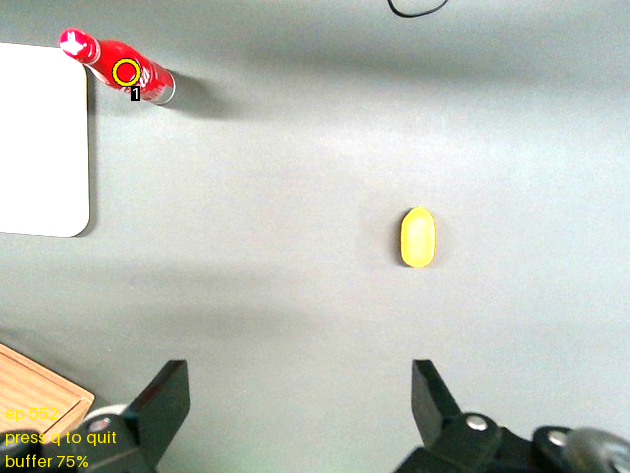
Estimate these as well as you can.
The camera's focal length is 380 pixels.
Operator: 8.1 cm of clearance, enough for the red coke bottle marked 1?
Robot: yes
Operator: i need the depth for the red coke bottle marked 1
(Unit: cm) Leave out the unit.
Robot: 42.6
